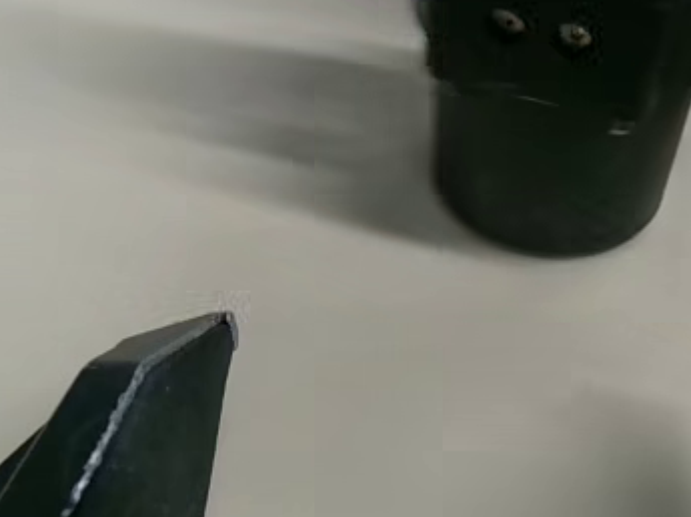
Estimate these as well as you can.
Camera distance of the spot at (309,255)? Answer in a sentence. It's about 15.0 centimetres away.
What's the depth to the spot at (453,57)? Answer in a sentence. That's 11.4 centimetres.
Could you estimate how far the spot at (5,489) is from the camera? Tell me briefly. 6.6 centimetres from the camera.
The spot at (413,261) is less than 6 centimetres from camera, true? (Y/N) N
